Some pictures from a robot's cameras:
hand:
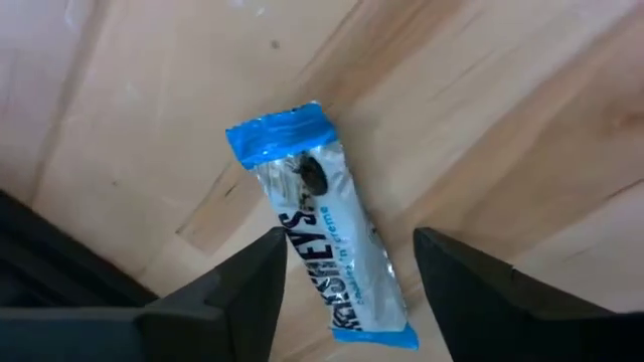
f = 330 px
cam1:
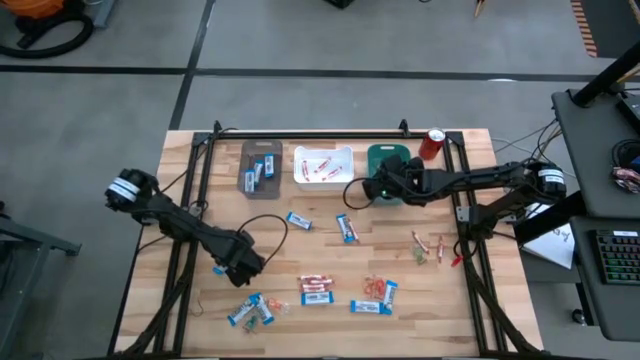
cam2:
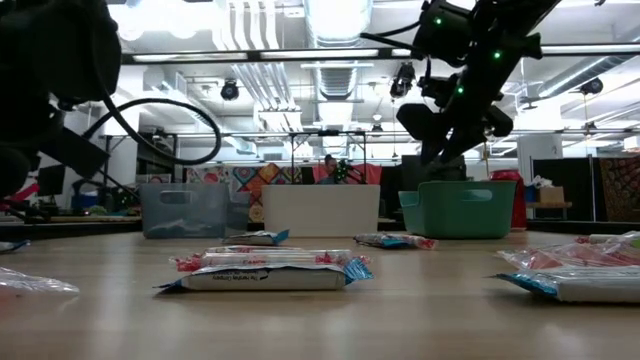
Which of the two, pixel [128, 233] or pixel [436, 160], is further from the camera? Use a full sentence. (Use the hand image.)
Between pixel [128, 233] and pixel [436, 160], the more distant from the lens is pixel [128, 233].
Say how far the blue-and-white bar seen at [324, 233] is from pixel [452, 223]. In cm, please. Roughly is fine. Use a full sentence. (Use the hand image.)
distance from the blue-and-white bar seen at [324, 233] to pixel [452, 223] is roughly 4 cm
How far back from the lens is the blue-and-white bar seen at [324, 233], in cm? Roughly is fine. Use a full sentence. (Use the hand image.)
The blue-and-white bar seen at [324, 233] sits 10 cm from the camera.
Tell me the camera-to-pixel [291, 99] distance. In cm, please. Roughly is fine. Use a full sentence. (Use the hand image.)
The depth of pixel [291, 99] is 9 cm.
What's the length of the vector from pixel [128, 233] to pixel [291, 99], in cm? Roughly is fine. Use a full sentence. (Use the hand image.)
Measured in 3D, the distance from pixel [128, 233] to pixel [291, 99] is 10 cm.
